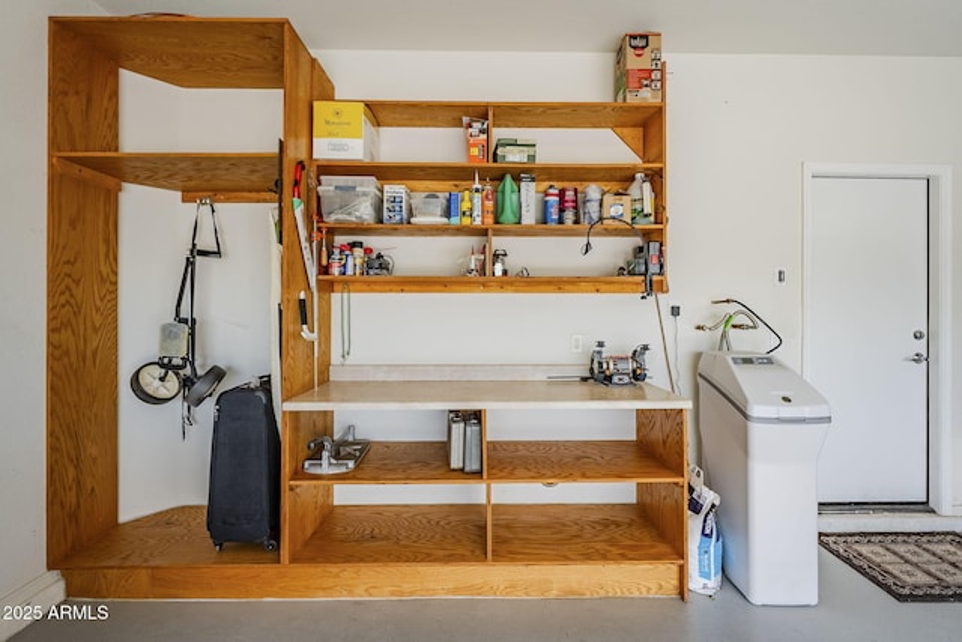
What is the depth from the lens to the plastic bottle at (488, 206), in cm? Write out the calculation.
Edge pixels: (488, 182), (488, 225)
True span across the view ≈ 22.2 cm
Span in pixels = 225 - 182 = 43 px
Focal length ≈ 440 px
Distance from the camera = focal length * true span / span in pixels = 440 * 22.2 / 43 = 227.2 cm
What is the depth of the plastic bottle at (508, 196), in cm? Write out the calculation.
Edge pixels: (508, 173), (508, 224)
True span across the view ≈ 26.1 cm
Span in pixels = 224 - 173 = 51 px
Distance from the camera = focal length * true span / span in pixels = 440 * 26.1 / 51 = 225.2 cm
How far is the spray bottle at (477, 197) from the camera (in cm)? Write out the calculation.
Edge pixels: (476, 170), (476, 225)
True span across the view ≈ 27.8 cm
Span in pixels = 225 - 170 = 55 px
Distance from the camera = focal length * true span / span in pixels = 440 * 27.8 / 55 = 222.4 cm
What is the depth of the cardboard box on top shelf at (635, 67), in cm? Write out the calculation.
Edge pixels: (638, 32), (638, 102)
True span across the view ≈ 36.3 cm
Span in pixels = 102 - 32 = 70 px
Distance from the camera = focal length * true span / span in pixels = 440 * 36.3 / 70 = 228.2 cm
